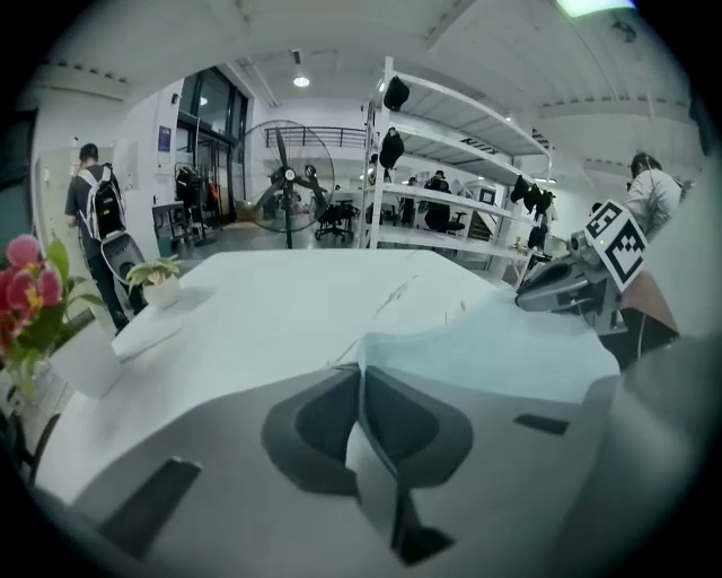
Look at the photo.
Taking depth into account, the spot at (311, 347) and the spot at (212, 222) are 486.3 centimetres apart.
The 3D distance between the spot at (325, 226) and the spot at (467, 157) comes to 233.4 centimetres.
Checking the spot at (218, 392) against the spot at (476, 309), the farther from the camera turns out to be the spot at (476, 309).
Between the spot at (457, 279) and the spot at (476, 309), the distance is 12.6 centimetres.
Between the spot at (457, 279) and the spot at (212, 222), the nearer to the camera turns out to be the spot at (457, 279).
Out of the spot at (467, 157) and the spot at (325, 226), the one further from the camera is the spot at (325, 226).
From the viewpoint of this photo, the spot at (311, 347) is 16.8 centimetres away.
